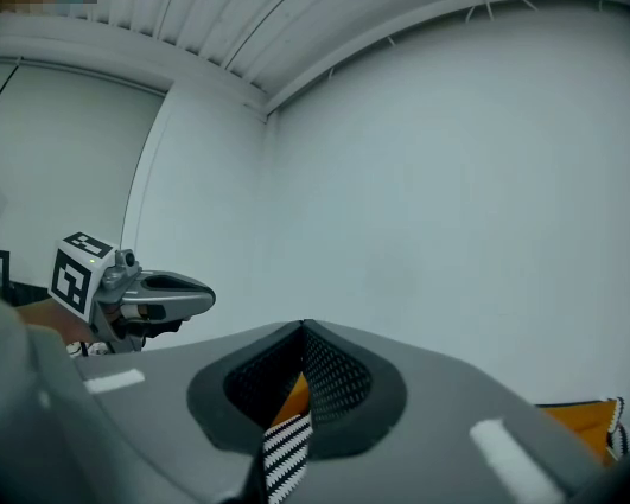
Q1. Find the distance between pixel (288, 255) and the camera. Use mm.
A1. 1470

Q2. How much is the distance from pixel (338, 158) to pixel (347, 201), in mm?
A2. 371

Q3. does pixel (377, 286) sit closer to the lens than pixel (347, 201) does
(Y/N)
A3. Y

Q4. How far does the camera sit from pixel (333, 190), in mm?
A4. 1246

Q5. Tell me the distance from the viewpoint to pixel (338, 158). Use mm.
A5. 1245

Q6. Determine whether pixel (360, 300) is positioned at a distance of less than 3000 millimetres from the camera. (Y/N)
A6. Y

Q7. From where this photo was taken, how far away is pixel (165, 97), in mm?
A7. 1012

